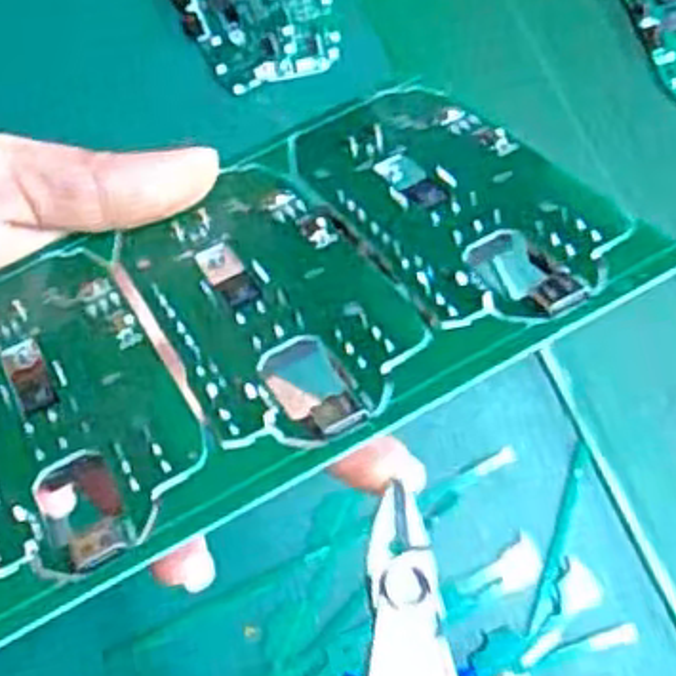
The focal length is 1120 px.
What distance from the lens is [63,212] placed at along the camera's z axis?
0.869 feet

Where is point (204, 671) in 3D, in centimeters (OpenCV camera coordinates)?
(-5.6, 13.8, 48.0)

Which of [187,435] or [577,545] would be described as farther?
[577,545]

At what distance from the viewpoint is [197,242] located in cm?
26.1

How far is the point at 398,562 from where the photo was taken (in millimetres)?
265

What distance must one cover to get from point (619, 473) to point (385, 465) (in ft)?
0.873

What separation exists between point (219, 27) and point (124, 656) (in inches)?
11.08

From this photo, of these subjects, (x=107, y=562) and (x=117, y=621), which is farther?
(x=117, y=621)

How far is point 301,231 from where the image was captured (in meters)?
0.254

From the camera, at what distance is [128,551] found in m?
0.196

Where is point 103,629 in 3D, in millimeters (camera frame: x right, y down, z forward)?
(-100, 123, 486)

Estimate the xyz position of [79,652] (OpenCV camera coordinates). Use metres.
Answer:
(-0.110, 0.133, 0.484)

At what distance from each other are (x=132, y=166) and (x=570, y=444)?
0.980 feet

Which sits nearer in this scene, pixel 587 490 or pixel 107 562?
pixel 107 562

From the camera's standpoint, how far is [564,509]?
1.645 feet

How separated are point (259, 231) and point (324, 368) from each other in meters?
0.052

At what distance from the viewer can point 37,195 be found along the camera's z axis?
26.2 centimetres

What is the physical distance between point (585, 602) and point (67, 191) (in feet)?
1.036

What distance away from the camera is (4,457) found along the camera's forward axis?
0.725 ft

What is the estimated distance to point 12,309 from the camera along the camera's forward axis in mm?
257

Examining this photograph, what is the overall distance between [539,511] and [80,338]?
30.3cm

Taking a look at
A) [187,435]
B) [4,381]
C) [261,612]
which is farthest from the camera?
[261,612]

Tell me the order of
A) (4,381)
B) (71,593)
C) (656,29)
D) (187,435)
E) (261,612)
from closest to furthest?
(71,593), (187,435), (4,381), (261,612), (656,29)
